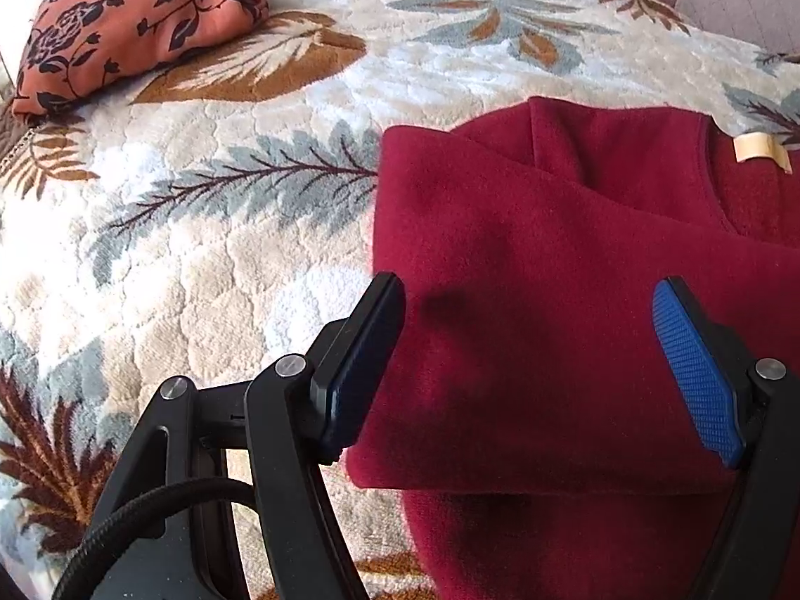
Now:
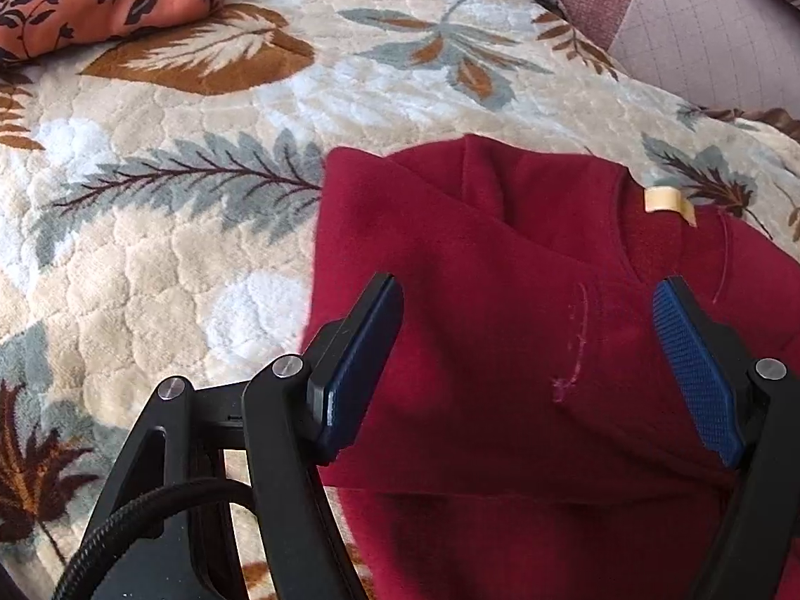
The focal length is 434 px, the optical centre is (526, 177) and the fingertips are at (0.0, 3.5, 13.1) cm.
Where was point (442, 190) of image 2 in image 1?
[511, 159]
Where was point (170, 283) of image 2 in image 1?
[226, 286]
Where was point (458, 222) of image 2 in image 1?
[529, 189]
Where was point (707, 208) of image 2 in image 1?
out of view
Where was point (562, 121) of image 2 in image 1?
[636, 79]
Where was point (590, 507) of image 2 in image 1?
[694, 495]
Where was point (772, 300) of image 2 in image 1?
out of view
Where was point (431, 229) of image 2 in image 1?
[499, 200]
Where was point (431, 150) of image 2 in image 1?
[495, 119]
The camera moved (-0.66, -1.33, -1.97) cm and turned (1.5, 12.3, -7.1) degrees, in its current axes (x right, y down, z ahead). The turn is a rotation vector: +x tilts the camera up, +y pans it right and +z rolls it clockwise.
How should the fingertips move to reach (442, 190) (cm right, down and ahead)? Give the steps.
Match in image 1: (511, 159)
Lens distortion: small
With the camera's turn undone = (511, 159) rotated by (-1.5, -12.3, 7.1) degrees = (418, 162)
Parallax in y = 162 − 190 = -28 px
Pixels from centre = 162 − 177 = -15 px
Depth = (focal length × move down − pixels from centre × move ahead) ÷ parallax = (434 × (-1.33) − (-15) × (-1.97)) ÷ (-28) = (-577.22 − 29.55) ÷ (-28) = -606.77 ÷ (-28) = 21.7 cm
Right of the camera = (x − centre x) × depth ÷ focal length = (442 − 526) × 21.7 ÷ 434 = -4.2 cm
Down from the camera = (y − centre y) × depth ÷ focal length = (190 − 177) × 21.7 ÷ 434 = 0.6 cm
From the fingertips = (right, down, depth) − fingertips = (-4.2, 0.6, 21.7) − (0.0, 3.5, 13.1) = (-4.2, -2.9, 8.6) cm
Would the fingertips close on that exact spot? no
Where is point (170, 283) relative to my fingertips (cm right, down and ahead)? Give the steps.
Match in image 1: (226, 286)
Lens distortion: too large to triangulate
Depth ≈ 13.2 cm
Right of the camera ≈ -14.9 cm
Down from the camera ≈ 4.4 cm
From the fingertips = (right, down, depth) − fingertips = (-14.9, 4.4, 13.2) − (0.0, 3.5, 13.1) = (-14.9, 0.9, 0.1) cm
Would the fingertips close on that exact spot? no
